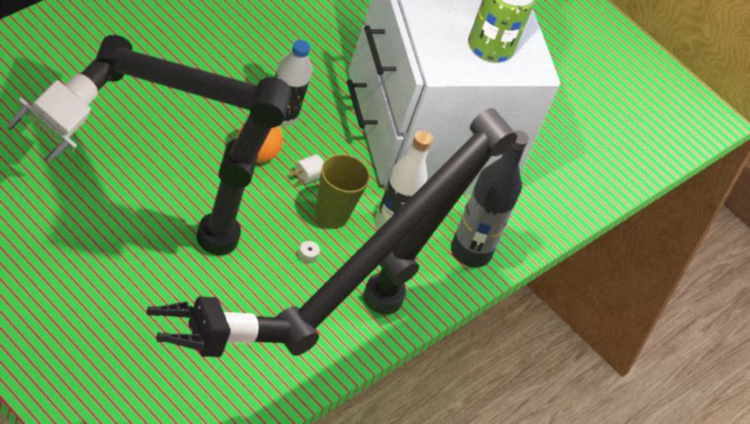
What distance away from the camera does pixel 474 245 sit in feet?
11.604

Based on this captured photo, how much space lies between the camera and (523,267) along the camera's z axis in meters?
3.609

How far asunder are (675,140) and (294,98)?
764 millimetres

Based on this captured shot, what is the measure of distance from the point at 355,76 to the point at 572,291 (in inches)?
41.10

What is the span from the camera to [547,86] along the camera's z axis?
3496 millimetres

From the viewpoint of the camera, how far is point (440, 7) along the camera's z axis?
11.676 feet

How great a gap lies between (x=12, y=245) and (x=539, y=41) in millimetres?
962

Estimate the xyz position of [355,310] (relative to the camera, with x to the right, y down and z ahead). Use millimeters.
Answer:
(-32, 165, 3458)

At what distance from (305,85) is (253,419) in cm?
66.0

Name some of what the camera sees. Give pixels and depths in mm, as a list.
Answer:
- charger (308,170): 3591 mm

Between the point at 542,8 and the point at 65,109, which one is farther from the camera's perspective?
the point at 542,8

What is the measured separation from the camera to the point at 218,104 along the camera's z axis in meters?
3.687

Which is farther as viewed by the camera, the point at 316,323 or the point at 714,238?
the point at 714,238

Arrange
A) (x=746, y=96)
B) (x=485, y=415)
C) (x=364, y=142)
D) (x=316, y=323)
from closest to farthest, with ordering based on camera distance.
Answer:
(x=316, y=323), (x=364, y=142), (x=746, y=96), (x=485, y=415)

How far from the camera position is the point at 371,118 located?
3674mm

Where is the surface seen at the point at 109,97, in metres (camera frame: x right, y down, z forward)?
(-0.469, -0.202, 3.636)

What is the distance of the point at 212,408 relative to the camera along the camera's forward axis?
3.262m

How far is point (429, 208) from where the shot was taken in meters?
3.214
